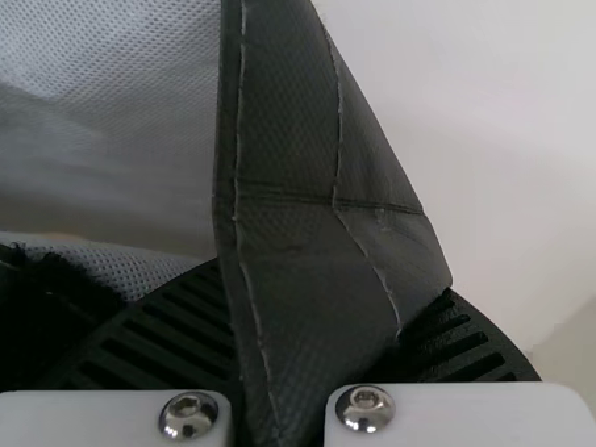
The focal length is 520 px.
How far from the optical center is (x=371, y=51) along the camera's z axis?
302mm

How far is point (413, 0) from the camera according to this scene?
27.3cm

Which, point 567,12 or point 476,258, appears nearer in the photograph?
point 567,12

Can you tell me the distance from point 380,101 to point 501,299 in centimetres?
22.4

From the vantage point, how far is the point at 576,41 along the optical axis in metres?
0.27

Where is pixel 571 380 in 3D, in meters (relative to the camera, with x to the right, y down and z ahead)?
(0.233, 0.134, 0.420)

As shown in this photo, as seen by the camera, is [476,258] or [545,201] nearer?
[545,201]

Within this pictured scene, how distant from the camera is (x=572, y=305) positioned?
1.400 ft

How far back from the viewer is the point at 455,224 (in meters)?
0.39

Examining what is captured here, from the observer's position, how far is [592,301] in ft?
1.36

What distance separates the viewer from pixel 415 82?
31.0 centimetres

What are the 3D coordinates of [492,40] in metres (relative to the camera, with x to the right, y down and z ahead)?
(0.109, -0.103, 0.278)

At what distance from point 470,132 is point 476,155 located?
0.068 feet

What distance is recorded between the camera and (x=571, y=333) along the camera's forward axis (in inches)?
17.29

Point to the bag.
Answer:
[304,164]

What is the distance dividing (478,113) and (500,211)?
0.09 metres

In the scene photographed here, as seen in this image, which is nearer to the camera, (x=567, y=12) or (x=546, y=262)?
(x=567, y=12)

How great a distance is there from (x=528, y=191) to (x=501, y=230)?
0.145 feet
